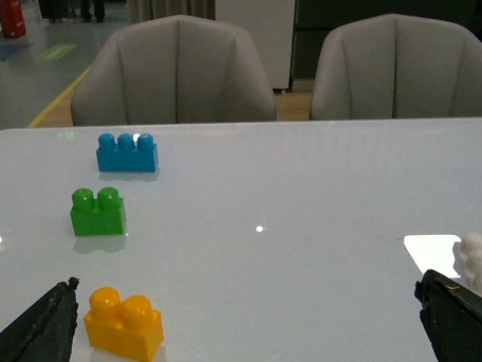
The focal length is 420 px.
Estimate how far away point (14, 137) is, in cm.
86.3
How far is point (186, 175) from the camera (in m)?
0.694
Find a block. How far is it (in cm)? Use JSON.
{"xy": [125, 328], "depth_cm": 36.8}
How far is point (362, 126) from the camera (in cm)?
86.9
